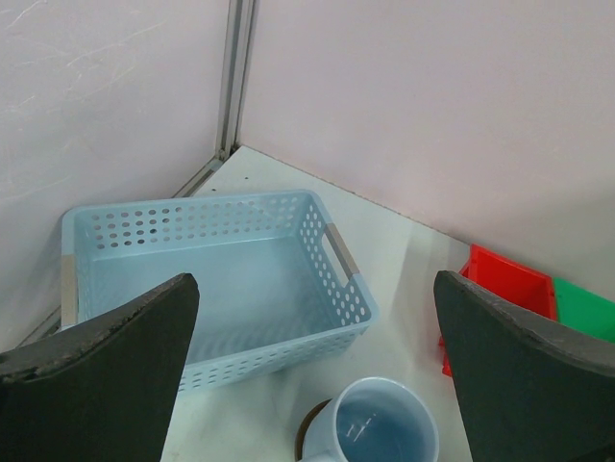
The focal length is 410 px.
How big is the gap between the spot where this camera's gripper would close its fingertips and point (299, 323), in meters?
0.38

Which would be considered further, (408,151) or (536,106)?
(408,151)

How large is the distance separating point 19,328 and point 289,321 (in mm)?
297

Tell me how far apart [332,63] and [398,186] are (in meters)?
0.22

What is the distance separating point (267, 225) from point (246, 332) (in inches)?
6.22

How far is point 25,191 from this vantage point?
15.15 inches

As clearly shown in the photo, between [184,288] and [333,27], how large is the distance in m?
0.54

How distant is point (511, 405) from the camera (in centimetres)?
9.0

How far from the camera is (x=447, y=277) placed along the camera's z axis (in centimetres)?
13.6

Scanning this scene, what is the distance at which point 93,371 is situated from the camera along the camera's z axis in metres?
0.08

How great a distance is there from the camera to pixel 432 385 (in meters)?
0.50

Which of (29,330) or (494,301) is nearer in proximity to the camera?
(494,301)

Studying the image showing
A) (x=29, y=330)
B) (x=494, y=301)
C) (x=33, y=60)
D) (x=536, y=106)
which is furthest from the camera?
(x=536, y=106)

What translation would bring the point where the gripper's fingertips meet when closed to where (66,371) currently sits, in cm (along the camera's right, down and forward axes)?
(-4.6, 0.6, -7.4)

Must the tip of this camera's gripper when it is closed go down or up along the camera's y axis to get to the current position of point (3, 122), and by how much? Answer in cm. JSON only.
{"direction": "up", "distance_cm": 10.6}

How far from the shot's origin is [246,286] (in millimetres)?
535

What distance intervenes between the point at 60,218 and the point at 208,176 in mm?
298

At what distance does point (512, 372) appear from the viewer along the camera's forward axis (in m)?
0.09

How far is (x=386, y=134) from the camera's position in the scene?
2.093 feet

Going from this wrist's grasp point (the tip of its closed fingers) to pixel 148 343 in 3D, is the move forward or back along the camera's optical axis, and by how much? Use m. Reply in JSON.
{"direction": "back", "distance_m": 0.040}

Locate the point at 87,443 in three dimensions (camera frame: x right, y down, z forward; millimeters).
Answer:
(-43, 42, 82)

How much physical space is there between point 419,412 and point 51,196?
16.04 inches

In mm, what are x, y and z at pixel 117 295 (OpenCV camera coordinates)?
(-219, 75, 483)

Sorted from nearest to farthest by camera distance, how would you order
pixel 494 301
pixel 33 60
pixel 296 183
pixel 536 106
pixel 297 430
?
pixel 494 301 < pixel 33 60 < pixel 297 430 < pixel 536 106 < pixel 296 183

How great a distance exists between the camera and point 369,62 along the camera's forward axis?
582 mm

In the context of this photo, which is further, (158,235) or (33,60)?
(158,235)

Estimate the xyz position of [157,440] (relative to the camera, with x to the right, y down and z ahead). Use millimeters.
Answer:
(-42, 58, 115)
